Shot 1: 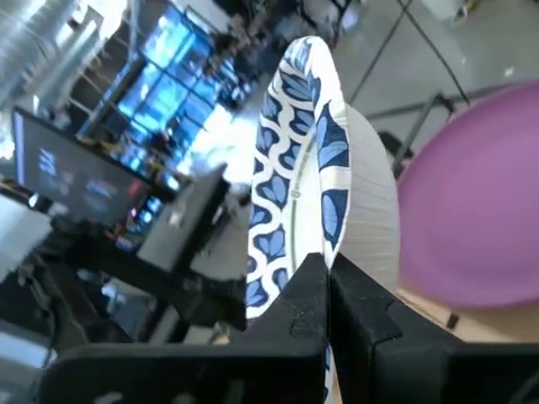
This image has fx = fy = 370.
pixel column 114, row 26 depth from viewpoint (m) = 4.89
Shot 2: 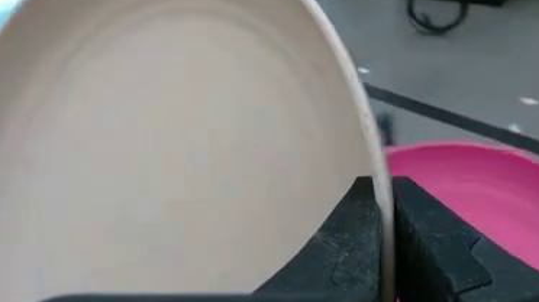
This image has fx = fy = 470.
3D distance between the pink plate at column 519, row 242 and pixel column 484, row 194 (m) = 0.03
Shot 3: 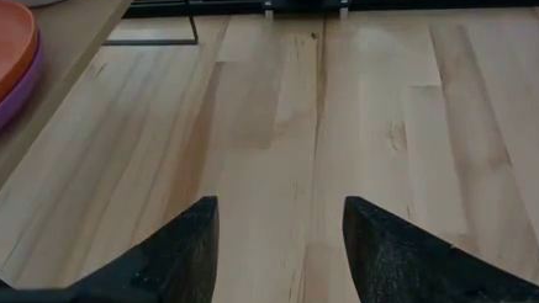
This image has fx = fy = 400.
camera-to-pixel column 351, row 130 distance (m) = 0.44
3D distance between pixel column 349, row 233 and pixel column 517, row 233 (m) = 0.31
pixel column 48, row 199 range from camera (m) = 0.41
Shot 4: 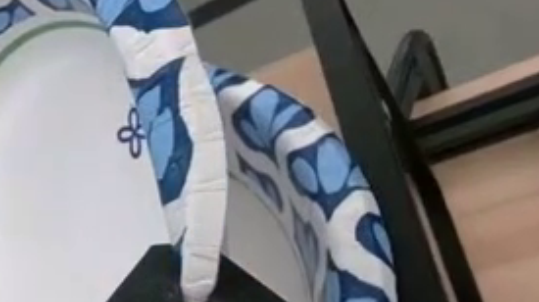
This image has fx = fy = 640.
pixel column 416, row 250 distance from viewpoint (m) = 0.17
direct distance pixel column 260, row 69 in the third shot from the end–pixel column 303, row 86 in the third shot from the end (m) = 0.02
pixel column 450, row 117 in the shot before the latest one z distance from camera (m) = 0.44
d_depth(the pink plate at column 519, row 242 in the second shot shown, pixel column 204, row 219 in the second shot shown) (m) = 0.09
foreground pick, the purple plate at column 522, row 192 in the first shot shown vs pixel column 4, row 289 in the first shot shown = purple plate at column 522, row 192 in the first shot shown
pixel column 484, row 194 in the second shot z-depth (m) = 0.26
